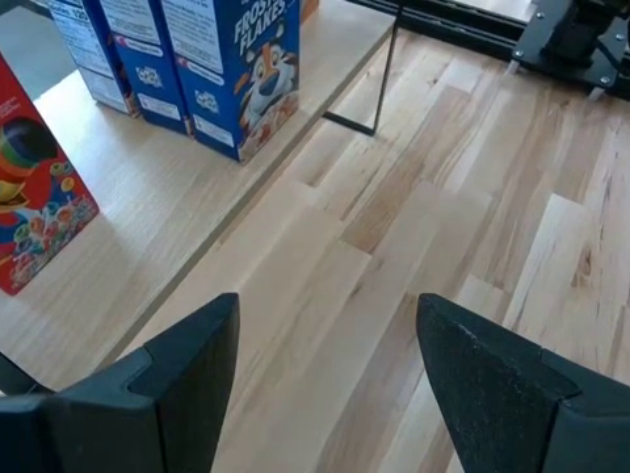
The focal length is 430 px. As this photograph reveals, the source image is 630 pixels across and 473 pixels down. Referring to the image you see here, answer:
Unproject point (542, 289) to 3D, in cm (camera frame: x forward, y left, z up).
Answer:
(41.4, -21.7, -5.1)

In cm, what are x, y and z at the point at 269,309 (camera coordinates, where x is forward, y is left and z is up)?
(39.4, 4.3, -6.8)

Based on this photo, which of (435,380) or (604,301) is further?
(604,301)

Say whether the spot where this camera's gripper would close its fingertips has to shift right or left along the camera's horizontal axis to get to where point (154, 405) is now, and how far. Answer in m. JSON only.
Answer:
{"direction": "left", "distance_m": 0.027}

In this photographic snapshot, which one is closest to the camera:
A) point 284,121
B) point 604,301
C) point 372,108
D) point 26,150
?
point 26,150

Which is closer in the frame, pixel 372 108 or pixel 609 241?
pixel 609 241

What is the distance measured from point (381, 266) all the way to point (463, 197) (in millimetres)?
130

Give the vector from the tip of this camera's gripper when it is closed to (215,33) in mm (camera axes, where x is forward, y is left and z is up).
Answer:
(101, 55, 122)

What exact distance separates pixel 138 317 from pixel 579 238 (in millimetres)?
430

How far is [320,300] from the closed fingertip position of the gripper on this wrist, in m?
0.294

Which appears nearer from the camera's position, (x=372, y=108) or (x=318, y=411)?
(x=318, y=411)

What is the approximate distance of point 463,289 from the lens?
411mm

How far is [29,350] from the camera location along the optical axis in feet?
0.715

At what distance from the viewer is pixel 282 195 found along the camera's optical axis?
468mm

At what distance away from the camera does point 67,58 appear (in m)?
1.969

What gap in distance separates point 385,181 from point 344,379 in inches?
8.83

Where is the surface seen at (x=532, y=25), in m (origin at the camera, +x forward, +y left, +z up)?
(0.606, -0.303, 0.295)

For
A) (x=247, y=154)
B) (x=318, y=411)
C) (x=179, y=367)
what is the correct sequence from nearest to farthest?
(x=179, y=367) → (x=247, y=154) → (x=318, y=411)

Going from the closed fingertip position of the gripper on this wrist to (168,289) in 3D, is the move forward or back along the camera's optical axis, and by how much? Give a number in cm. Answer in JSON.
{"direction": "forward", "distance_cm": 13.6}

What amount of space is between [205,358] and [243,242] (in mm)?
362

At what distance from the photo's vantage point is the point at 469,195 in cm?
47.4

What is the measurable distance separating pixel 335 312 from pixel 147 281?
0.644 feet

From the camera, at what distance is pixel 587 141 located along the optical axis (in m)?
0.524

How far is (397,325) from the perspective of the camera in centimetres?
39.0

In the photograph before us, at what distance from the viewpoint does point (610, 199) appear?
1.564ft

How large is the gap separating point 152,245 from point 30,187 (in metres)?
0.072

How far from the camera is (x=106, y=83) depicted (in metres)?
0.292
